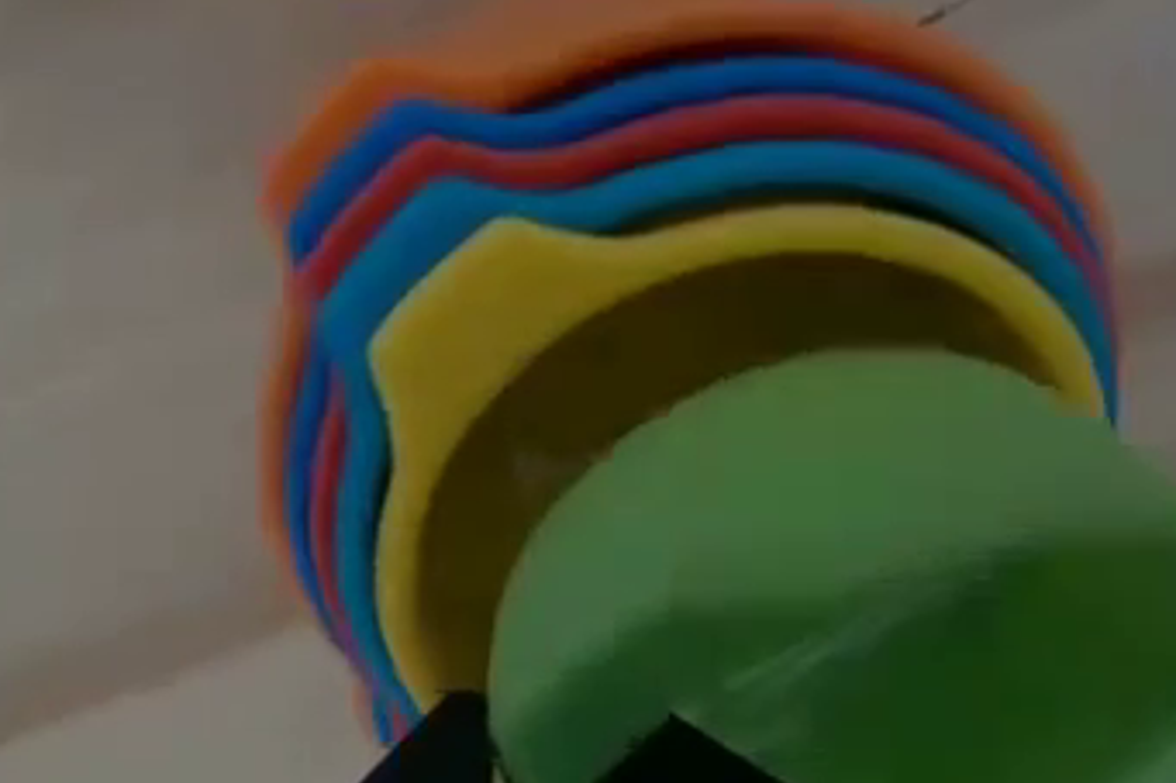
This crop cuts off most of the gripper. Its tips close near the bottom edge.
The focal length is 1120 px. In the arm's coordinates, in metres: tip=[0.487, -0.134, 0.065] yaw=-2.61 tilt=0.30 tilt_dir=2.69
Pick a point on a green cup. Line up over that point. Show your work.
Green cup: pixel (901, 667)
Where the gripper would land: (558, 747)
Offset right in the picture ~ 0.037 m
Offset up in the picture ~ 0.003 m
Picture right, in the arm's axes = (cos(yaw), sin(yaw)) = (cos(-2.61), sin(-2.61)) = (-0.862, -0.507)
Picture up, in the arm's axes = (-sin(yaw), cos(yaw)) = (0.507, -0.862)
Move = offset right * picture right + offset up * picture up = 0.037 * (-0.862, -0.507) + 0.003 * (0.507, -0.862) = (-0.030, -0.021) m
New position = tip + move = (0.487, -0.134) + (-0.030, -0.021) = (0.457, -0.155) m
Length of the move = sqrt((-0.030)**2 + (-0.021)**2) = 0.037 m
Lined up already (within 0.02 m)? 0.037 >= 0.02, so no
